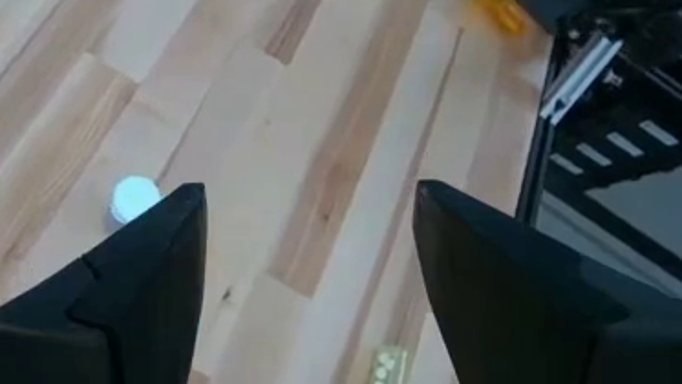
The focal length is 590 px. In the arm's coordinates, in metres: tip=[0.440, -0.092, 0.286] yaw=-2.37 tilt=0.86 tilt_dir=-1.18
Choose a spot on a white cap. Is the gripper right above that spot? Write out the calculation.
White cap: pixel (134, 192)
Where the gripper would land: (85, 325)
Offset right in the image ≈ 0.010 m
Offset up in the image ≈ 0.065 m
Image right, in the arm's axes = (cos(yaw), sin(yaw)) = (cos(-2.37), sin(-2.37)) = (-0.717, -0.697)
Image up, in the arm's axes = (-sin(yaw), cos(yaw)) = (0.697, -0.717)
Move = offset right · image right + offset up · image up = 0.010 · (-0.717, -0.697) + 0.065 · (0.697, -0.717) = (0.038, -0.054) m
New position = tip + move = (0.440, -0.092) + (0.038, -0.054) = (0.478, -0.146) m
Length of the move = √(0.038² + (-0.054)²) = 0.066 m
Lined up (within 0.02 m)? 0.066 ≥ 0.02, so no
